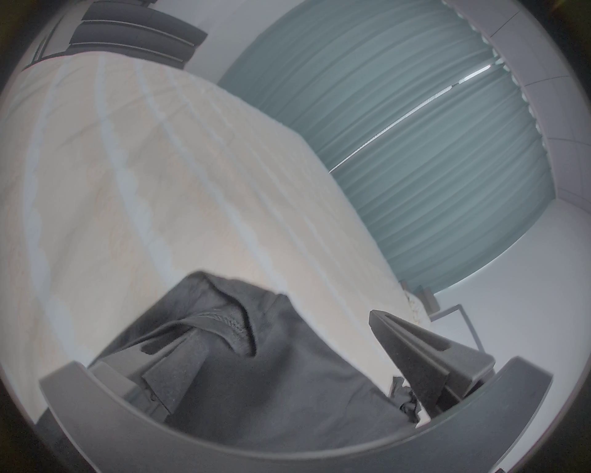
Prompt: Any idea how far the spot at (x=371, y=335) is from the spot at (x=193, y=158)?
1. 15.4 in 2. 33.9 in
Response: 1. 15.4 in

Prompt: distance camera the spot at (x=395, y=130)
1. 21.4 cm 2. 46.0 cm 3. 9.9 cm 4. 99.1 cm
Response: 4. 99.1 cm

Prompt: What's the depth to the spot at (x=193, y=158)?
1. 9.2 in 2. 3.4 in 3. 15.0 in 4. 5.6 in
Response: 4. 5.6 in

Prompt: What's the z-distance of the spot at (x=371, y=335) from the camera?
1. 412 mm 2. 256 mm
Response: 2. 256 mm

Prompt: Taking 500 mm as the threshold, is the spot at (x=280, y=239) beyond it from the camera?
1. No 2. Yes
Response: 1. No

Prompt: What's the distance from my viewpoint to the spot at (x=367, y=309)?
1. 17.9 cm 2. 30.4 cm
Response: 2. 30.4 cm

